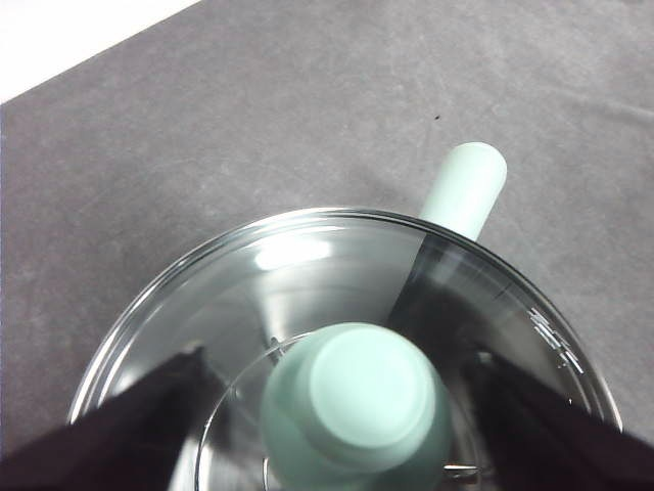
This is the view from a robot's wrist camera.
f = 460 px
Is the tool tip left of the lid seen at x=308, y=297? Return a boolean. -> false
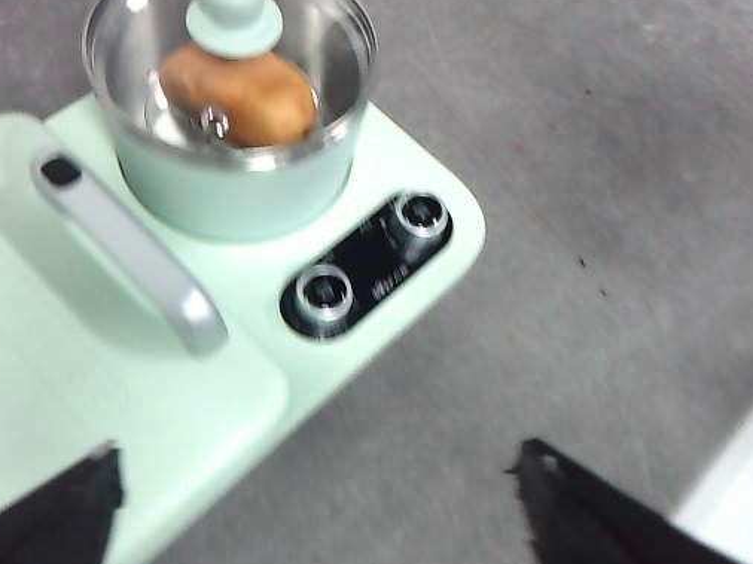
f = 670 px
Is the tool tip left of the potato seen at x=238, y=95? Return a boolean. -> false
